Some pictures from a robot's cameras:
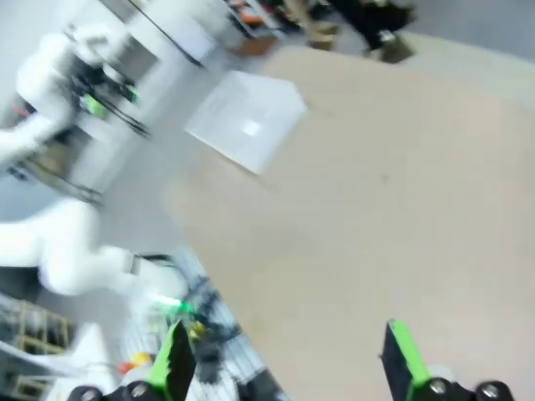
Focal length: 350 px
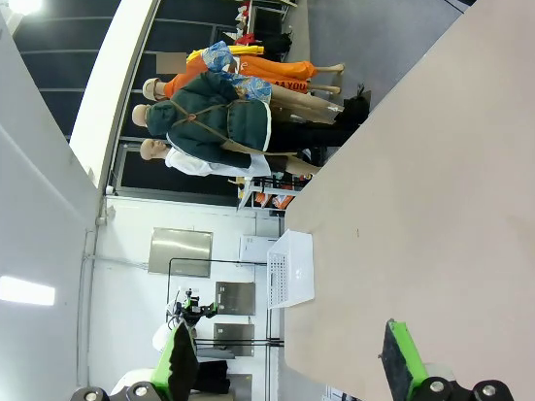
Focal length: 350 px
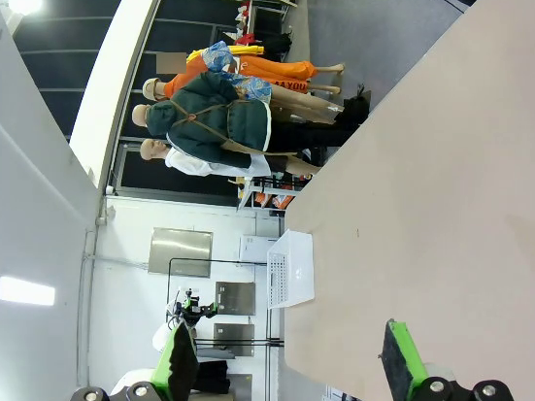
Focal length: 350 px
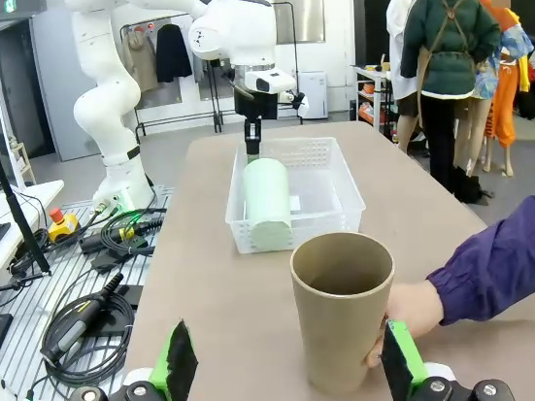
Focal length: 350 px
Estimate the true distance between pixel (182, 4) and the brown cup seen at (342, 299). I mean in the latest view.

0.72 meters

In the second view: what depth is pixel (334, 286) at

0.83 meters

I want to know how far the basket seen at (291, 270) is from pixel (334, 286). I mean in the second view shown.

0.27 meters

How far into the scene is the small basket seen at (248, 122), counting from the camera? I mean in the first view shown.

0.91 meters

